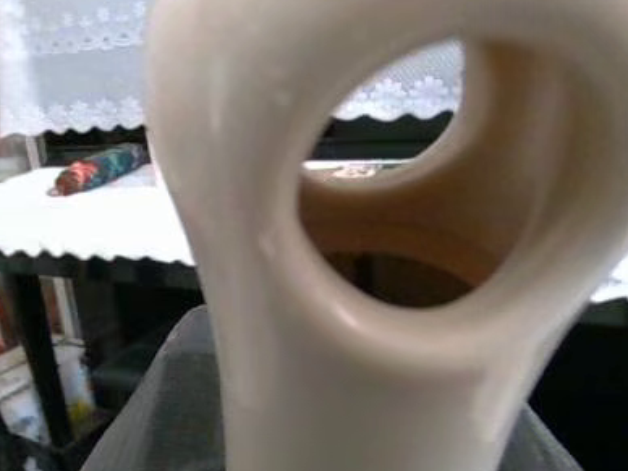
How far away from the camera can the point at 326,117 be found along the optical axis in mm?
54

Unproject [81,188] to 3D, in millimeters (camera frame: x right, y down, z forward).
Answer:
(-398, -81, 1093)

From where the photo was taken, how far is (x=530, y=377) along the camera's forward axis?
0.203 feet

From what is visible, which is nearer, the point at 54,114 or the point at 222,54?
the point at 222,54

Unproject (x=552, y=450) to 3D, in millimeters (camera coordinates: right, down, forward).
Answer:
(25, 23, 70)

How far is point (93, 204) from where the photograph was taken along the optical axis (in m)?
1.043

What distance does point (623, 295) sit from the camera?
0.779 metres

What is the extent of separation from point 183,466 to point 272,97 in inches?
1.38

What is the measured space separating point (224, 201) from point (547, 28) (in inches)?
1.11

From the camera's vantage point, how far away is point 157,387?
70 millimetres

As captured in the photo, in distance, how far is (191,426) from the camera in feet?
0.209

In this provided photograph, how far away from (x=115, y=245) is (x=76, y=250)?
84 mm

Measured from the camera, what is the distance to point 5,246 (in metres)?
1.130

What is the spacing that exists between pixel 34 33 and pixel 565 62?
1.430m

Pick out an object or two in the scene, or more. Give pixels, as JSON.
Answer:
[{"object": "broom handle", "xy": [390, 256]}]

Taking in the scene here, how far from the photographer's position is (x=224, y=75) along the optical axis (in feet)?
0.163

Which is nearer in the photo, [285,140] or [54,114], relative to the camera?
[285,140]
